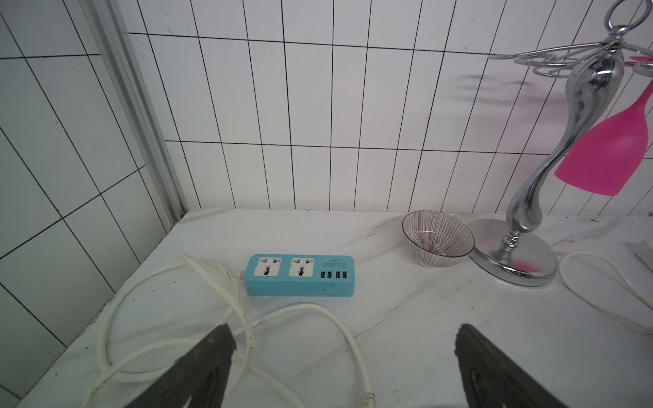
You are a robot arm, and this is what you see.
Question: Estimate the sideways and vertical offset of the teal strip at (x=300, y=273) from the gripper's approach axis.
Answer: left: 5.3 cm, down: 14.1 cm

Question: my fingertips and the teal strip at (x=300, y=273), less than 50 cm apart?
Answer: yes

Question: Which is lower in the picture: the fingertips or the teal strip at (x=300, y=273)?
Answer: the fingertips

